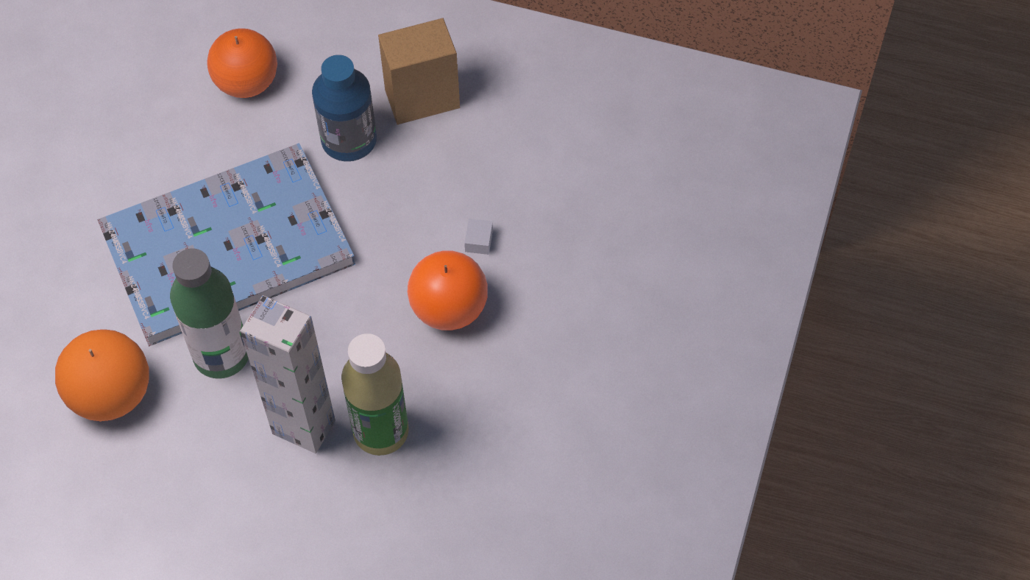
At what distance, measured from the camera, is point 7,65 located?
1.709 metres

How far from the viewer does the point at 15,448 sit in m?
1.504

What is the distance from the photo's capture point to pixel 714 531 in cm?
146.2

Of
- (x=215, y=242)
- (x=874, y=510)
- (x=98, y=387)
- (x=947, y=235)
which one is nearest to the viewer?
(x=98, y=387)

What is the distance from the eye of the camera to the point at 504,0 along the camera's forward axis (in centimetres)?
204.9

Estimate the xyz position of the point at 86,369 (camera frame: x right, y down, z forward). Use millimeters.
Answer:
(-365, 68, 1461)

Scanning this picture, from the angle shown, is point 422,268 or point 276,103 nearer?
point 422,268

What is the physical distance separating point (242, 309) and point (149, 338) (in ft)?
0.287

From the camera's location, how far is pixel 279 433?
4.915ft

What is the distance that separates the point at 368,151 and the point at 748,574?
2.543ft

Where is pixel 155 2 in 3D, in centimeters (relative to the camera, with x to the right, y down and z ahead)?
(-36.6, -29.3, 174.6)

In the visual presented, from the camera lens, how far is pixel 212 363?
1510 millimetres

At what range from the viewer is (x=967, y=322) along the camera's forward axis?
225.5 centimetres

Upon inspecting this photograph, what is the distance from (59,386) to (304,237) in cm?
26.3

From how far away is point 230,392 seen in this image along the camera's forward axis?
60.22 inches

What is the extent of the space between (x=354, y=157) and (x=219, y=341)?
25.9 centimetres

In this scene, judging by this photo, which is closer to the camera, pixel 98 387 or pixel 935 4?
pixel 98 387
